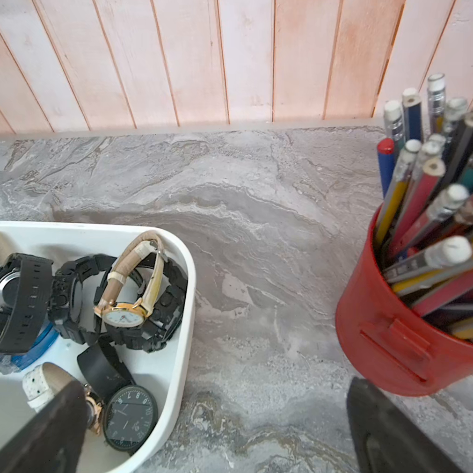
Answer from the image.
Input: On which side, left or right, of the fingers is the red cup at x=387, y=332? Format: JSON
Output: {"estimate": "right"}
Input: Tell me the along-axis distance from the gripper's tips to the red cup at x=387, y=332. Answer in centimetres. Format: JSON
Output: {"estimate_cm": 7.2}
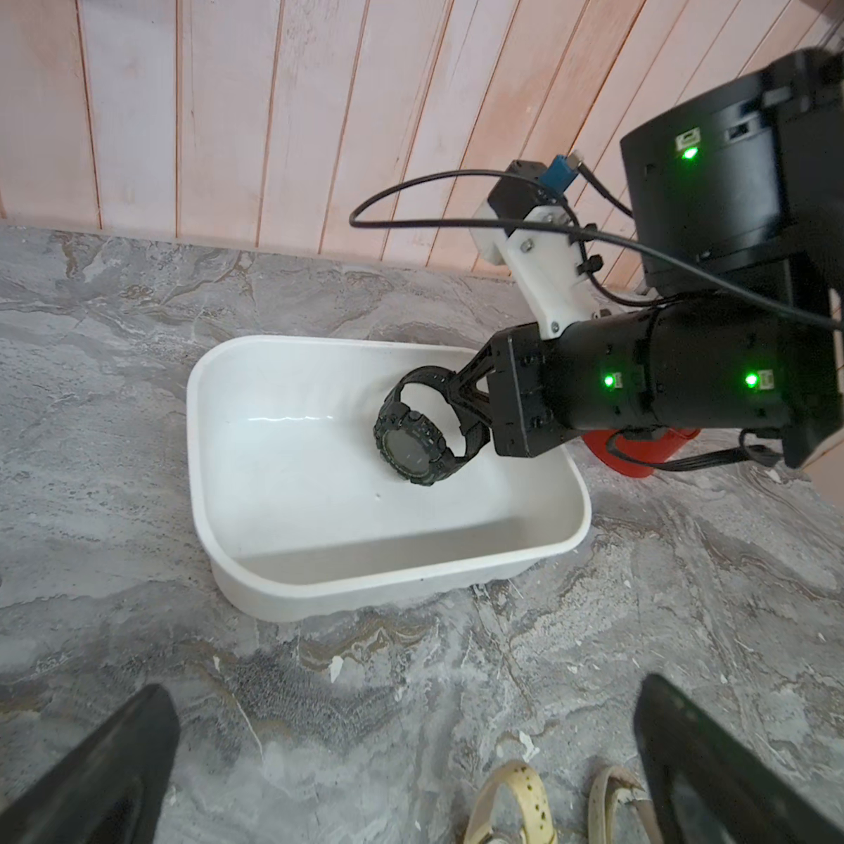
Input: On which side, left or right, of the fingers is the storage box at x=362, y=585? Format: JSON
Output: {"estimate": "left"}
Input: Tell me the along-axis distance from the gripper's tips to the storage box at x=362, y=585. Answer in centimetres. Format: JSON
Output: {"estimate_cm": 10.4}
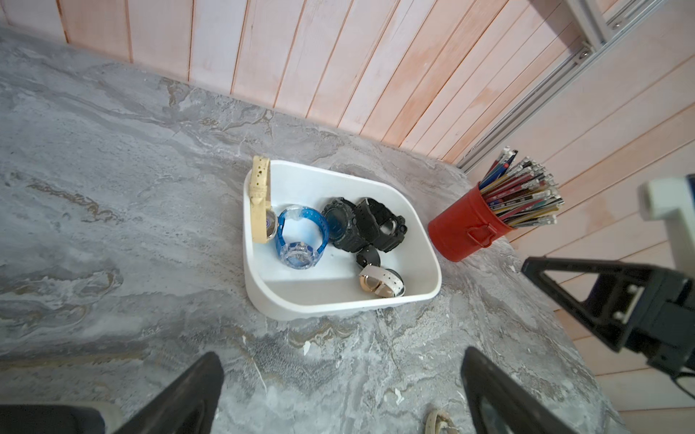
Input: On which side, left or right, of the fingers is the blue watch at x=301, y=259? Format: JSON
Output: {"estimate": "left"}
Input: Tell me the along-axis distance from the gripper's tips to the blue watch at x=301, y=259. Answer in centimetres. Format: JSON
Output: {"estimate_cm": 15.6}
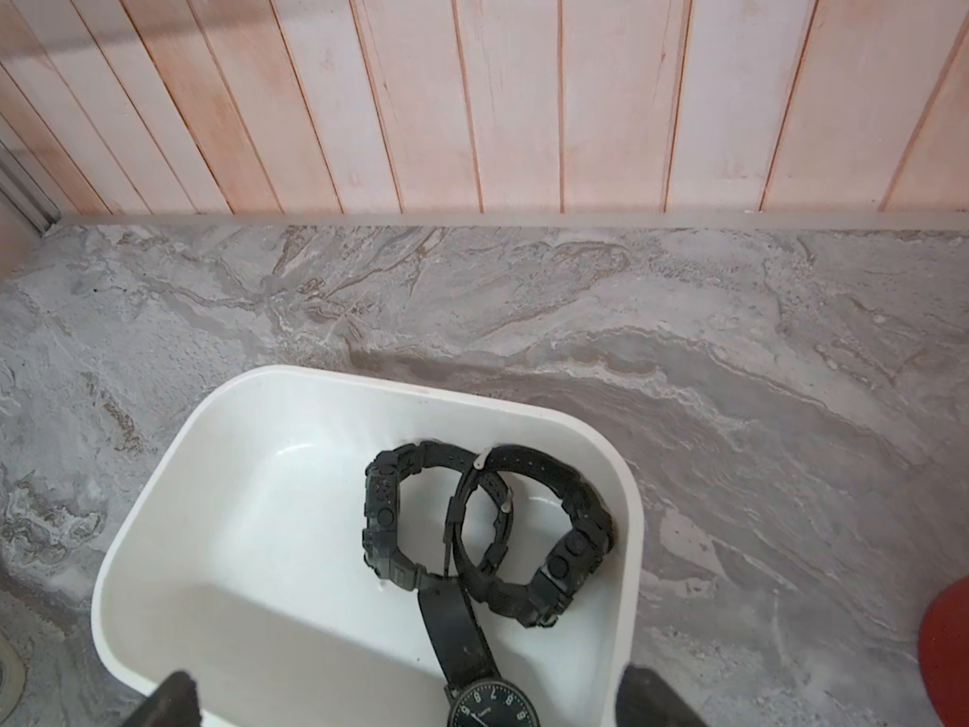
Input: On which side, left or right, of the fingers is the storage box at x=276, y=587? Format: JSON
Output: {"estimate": "left"}
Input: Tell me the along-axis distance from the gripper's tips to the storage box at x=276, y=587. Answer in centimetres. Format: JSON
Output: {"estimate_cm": 17.1}
